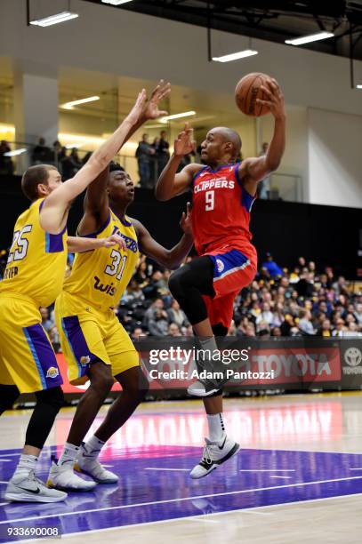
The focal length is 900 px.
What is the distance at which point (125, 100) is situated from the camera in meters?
28.1

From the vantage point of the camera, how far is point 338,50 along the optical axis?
3123cm

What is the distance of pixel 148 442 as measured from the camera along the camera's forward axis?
9852 millimetres

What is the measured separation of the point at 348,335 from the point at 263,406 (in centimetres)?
573

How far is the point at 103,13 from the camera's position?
82.3ft

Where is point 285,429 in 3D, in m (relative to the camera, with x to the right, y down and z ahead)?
(1.28, 1.93, 11.03)

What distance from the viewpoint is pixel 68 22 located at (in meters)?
24.5

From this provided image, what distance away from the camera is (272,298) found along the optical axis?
2208cm

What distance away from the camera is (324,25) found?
30.8 metres

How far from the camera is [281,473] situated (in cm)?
693

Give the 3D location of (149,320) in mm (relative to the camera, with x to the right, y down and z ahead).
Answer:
(-611, 951, 17734)

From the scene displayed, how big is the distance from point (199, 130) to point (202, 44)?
14.5 ft

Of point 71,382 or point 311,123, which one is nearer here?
point 71,382

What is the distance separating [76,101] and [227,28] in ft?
17.0

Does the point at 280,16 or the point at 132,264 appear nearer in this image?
the point at 132,264

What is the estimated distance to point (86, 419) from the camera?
6402 mm

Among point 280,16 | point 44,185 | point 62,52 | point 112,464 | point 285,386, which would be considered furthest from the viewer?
point 280,16

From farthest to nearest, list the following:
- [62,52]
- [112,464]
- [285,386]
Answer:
[62,52]
[285,386]
[112,464]

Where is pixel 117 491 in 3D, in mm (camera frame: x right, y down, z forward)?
(-436, 1514, 6238)

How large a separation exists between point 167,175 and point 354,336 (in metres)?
13.7

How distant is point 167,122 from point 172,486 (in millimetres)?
23111

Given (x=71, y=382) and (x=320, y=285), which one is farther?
(x=320, y=285)

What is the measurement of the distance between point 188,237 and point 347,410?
7446 mm
